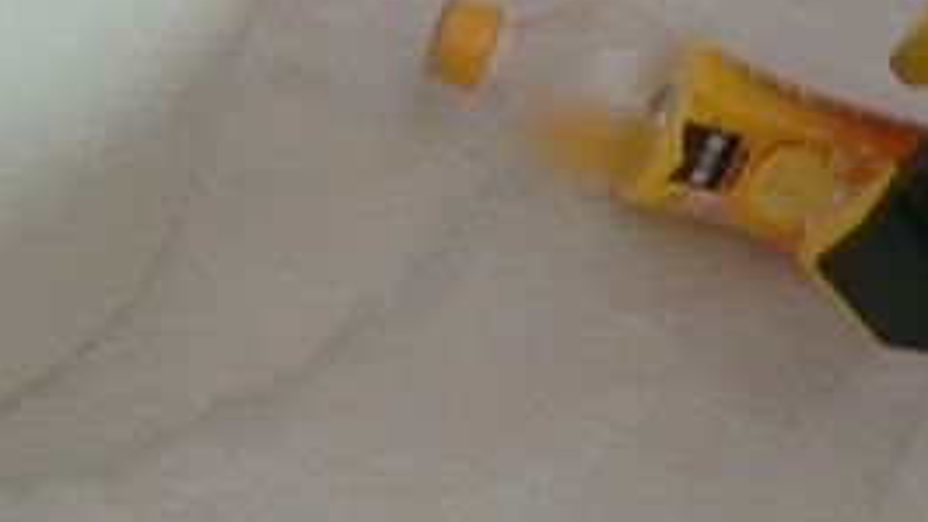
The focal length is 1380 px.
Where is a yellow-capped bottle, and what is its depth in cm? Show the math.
Pixel: (628, 106)
Edges: (634, 204), (698, 41)
Apparent size = √((698 - 634)² + (204 - 41)²) = 175 px
Actual size ≈ 5.9 cm
Depth = focal length · actual size / apparent size = 1380 · 5.9 / 175 = 46.5 cm
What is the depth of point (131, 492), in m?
0.381
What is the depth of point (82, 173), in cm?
29.1
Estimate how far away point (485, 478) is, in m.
0.422
